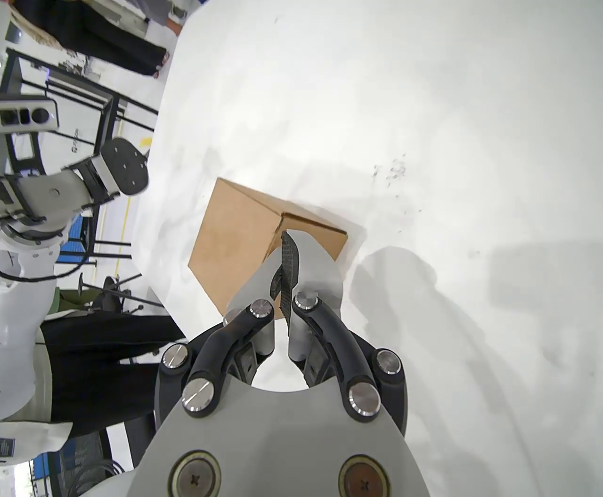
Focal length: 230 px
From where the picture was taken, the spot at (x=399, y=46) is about 17 cm away.
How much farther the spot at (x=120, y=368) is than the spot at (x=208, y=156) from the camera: 39 cm.
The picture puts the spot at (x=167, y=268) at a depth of 42 cm.
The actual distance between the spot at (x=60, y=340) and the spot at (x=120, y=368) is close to 20 cm.
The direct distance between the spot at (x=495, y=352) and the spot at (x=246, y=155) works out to 30 cm.
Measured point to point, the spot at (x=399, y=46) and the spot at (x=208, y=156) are 29 cm apart.
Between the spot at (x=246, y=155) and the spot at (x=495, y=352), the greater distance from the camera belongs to the spot at (x=246, y=155).
